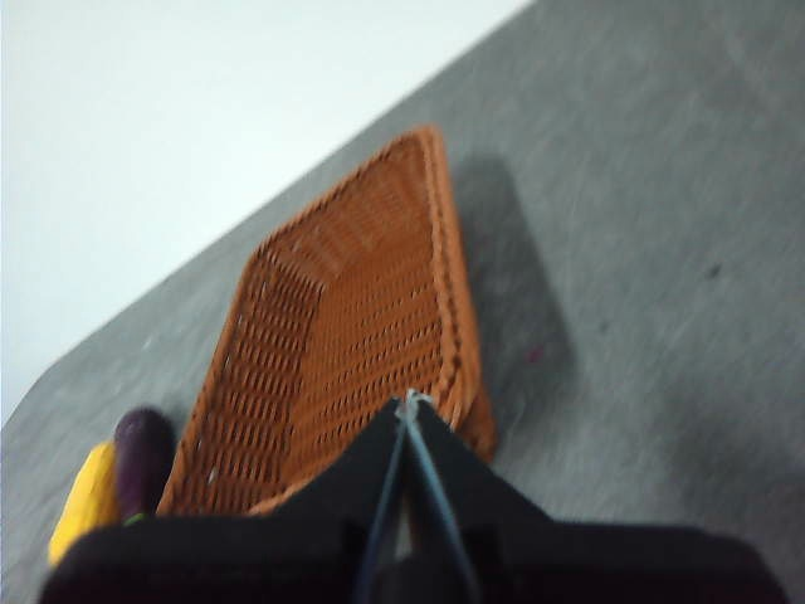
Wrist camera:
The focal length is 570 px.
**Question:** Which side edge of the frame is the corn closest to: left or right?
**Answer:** Left

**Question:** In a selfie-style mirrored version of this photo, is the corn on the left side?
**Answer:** No

